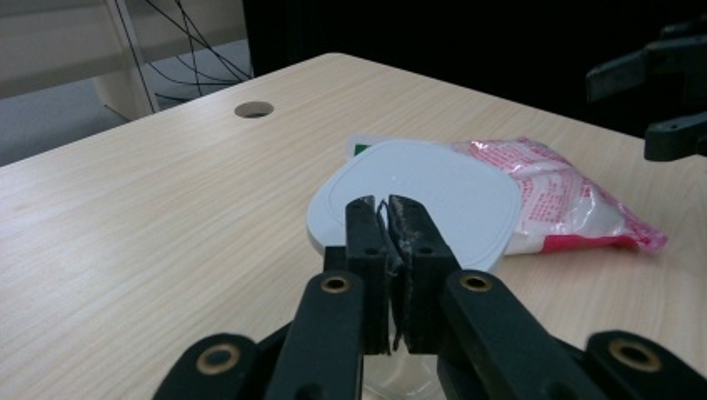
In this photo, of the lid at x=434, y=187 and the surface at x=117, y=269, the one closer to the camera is the lid at x=434, y=187.
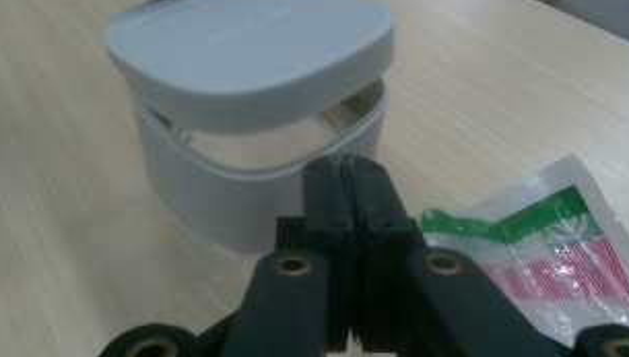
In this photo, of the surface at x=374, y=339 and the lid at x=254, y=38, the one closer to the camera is the surface at x=374, y=339.
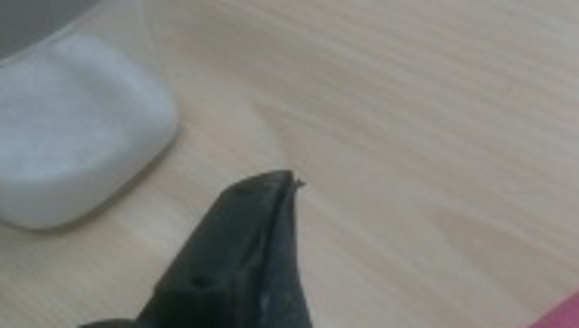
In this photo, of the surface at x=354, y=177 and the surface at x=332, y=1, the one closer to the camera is the surface at x=354, y=177.
